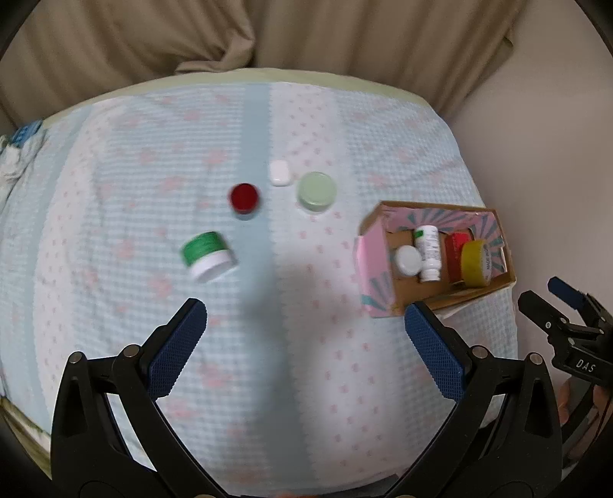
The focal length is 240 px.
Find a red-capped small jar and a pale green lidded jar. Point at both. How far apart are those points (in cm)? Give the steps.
Red-capped small jar: pixel (244, 199), depth: about 37.5 cm
Pale green lidded jar: pixel (316, 190), depth: about 40.5 cm
Gap across the image: about 12.0 cm
Depth gap = 40.5 - 37.5 = 3.0 cm
Straight-line distance = sqrt(gap across the image^2 + depth gap^2) = sqrt(12.0^2 + 3.0^2) = 12.4 cm
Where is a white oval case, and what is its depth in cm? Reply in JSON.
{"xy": [280, 173], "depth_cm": 43.0}
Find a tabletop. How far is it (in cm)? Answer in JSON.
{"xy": [307, 115], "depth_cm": 51.3}
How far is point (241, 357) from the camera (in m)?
0.30
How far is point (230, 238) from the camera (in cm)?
37.4
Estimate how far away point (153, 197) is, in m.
0.37
